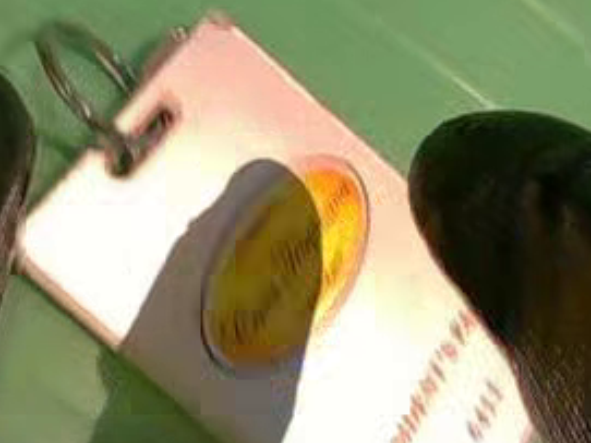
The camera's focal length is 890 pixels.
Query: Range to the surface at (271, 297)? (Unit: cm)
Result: It's roughly 12.6 cm from the lens.
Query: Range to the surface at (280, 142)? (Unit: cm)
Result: It's roughly 13.3 cm from the lens.
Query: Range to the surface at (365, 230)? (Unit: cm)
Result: It's roughly 13.6 cm from the lens.
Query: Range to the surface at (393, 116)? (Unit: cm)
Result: It's roughly 15.1 cm from the lens.
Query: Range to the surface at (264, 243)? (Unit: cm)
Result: It's roughly 12.7 cm from the lens.
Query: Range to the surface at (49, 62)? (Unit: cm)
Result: It's roughly 12.5 cm from the lens.
